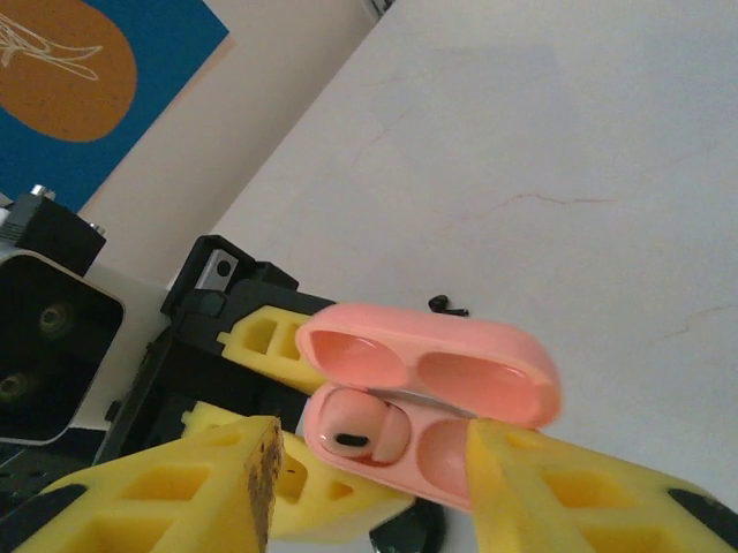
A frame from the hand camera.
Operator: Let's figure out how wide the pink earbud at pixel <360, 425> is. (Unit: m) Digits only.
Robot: 0.014
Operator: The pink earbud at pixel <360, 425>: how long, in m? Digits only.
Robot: 0.021
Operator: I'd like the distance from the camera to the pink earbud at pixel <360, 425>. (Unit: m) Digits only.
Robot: 0.102
